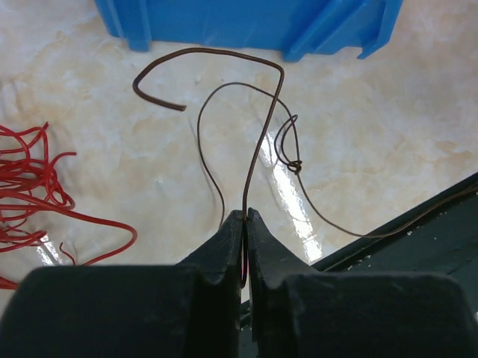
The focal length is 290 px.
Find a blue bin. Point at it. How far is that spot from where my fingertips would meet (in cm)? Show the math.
Where the fingertips would meet: at (244, 217), depth ~ 14.9 cm
Blue bin: at (297, 27), depth ~ 22.8 cm
Forward = object depth - fingertip depth = 22.8 - 14.9 = 7.9 cm
Right of the fingertips ~ 4.2 cm
Down from the fingertips ~ -13.9 cm
Straight-line distance = sqrt(forward**2 + right**2 + down**2) = sqrt(7.9**2 + 4.2**2 + (-13.9)**2) = 16.5 cm
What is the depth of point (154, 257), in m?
0.244
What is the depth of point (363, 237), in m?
0.291
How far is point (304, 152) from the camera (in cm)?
27.9
